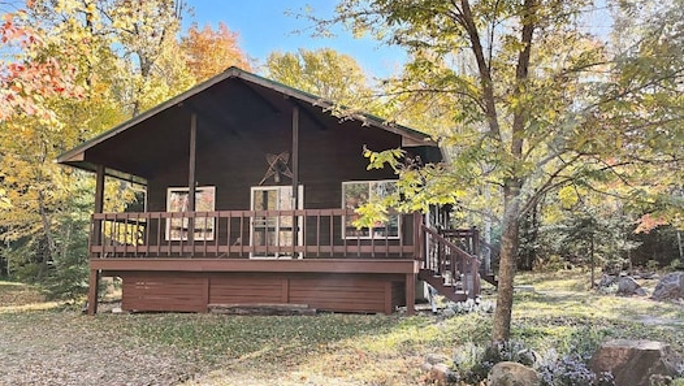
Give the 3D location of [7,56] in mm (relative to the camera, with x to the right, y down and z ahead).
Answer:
(-3983, -1624, 6000)

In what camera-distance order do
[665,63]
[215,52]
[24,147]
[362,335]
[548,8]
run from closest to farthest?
1. [665,63]
2. [548,8]
3. [362,335]
4. [24,147]
5. [215,52]

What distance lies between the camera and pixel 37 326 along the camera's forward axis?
32.6ft

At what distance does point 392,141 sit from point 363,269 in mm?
3440

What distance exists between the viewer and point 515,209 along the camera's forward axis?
6405 mm

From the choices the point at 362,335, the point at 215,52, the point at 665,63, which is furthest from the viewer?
the point at 215,52

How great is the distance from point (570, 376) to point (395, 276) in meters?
5.19

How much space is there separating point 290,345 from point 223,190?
6716 mm

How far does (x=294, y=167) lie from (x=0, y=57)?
5785 millimetres

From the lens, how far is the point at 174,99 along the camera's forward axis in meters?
11.2

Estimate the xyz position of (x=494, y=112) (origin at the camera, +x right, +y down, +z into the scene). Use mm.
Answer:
(1992, -1053, 6800)

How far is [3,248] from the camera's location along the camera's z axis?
22619 mm

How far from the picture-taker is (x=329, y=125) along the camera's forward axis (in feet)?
41.1

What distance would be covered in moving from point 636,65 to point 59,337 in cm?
939

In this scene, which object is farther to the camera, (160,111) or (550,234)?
(550,234)

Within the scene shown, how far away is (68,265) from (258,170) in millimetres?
6176

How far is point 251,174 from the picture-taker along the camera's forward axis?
44.1ft

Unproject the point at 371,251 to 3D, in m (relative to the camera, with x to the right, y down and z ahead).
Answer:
(0.57, 1.15, 10.08)

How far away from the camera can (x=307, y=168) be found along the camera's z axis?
13008 mm

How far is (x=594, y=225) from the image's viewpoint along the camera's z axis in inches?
734

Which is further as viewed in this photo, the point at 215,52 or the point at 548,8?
the point at 215,52

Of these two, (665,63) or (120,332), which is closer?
(665,63)

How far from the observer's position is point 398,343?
7666 millimetres
